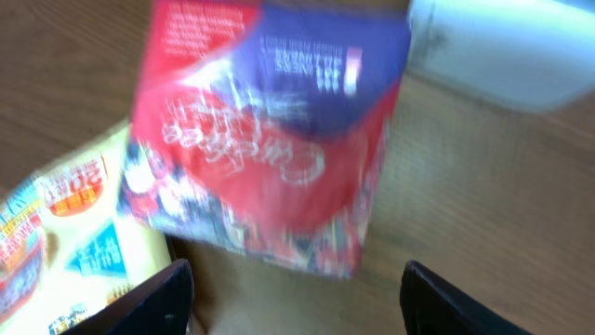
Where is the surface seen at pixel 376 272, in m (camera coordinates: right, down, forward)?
(0.050, 0.065, 0.184)

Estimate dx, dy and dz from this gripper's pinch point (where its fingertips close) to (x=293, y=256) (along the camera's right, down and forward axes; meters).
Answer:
(0.000, 0.005, 0.038)

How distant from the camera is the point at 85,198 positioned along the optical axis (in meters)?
0.19

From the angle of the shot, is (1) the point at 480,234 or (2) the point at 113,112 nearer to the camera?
(1) the point at 480,234

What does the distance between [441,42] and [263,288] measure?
17.2cm

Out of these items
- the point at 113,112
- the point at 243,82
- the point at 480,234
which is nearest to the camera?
the point at 243,82

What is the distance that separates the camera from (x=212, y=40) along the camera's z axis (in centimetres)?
13.3

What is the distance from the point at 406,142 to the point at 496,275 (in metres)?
0.09

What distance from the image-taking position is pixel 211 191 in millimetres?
135

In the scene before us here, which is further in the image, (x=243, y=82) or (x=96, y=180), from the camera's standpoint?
(x=96, y=180)

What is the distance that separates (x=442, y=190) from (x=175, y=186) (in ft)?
0.49

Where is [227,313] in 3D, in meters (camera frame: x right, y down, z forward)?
(-0.044, 0.096, 0.196)

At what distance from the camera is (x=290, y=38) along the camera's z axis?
126 millimetres

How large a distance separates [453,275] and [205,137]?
0.16 m

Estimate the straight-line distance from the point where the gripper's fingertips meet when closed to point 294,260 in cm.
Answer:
3.9

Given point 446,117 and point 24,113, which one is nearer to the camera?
point 446,117

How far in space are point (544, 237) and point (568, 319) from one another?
0.05m

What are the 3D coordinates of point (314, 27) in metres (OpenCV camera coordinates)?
(0.008, -0.058, 0.126)

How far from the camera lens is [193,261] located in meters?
0.20

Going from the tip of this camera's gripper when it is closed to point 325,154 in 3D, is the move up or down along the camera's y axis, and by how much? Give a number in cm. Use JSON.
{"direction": "up", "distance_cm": 4.0}

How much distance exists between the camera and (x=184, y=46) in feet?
0.45

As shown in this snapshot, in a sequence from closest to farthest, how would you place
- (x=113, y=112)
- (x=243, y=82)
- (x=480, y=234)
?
1. (x=243, y=82)
2. (x=480, y=234)
3. (x=113, y=112)

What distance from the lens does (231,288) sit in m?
0.20

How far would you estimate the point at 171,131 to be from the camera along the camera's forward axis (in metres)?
0.14

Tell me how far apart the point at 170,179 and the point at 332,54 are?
0.09m

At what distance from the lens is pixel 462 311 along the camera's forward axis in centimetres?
6.3

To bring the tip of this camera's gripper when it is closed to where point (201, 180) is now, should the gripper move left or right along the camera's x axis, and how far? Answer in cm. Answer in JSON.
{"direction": "left", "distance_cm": 4.2}
